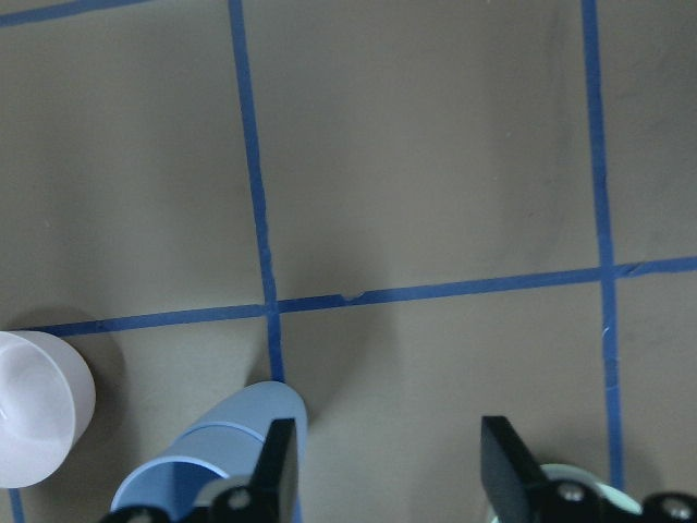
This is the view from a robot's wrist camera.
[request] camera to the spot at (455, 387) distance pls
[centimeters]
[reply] About 36.7cm
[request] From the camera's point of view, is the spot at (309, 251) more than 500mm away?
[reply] No
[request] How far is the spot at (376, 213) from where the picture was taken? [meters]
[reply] About 0.359m
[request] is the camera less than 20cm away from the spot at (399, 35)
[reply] No
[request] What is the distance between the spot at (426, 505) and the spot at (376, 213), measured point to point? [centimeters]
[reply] About 22.1cm
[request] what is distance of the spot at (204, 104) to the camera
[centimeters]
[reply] About 36.2cm
